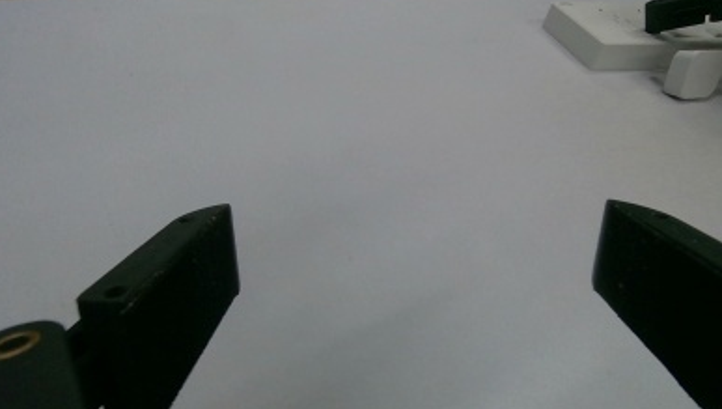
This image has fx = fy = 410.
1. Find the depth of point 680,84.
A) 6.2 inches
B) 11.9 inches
B
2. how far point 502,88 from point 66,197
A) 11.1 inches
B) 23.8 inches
A
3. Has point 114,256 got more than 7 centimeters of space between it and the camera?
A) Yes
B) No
A
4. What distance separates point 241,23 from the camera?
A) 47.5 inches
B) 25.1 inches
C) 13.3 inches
C
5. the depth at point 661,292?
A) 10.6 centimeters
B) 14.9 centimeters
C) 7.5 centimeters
C
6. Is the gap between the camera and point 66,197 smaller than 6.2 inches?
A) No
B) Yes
A
